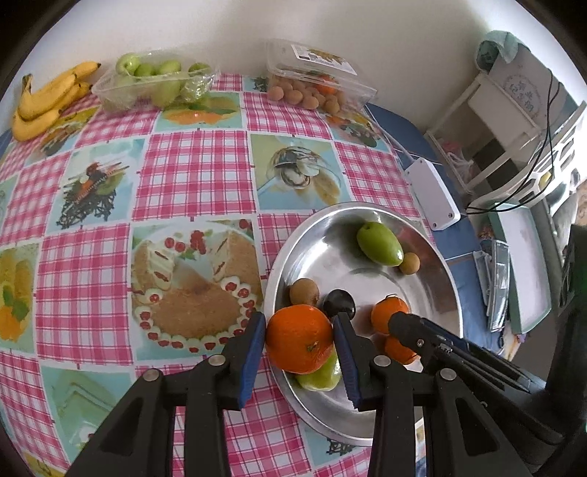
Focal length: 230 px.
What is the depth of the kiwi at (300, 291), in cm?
17.8
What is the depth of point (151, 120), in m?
0.202
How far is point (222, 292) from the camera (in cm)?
17.2
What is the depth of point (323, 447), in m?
0.145
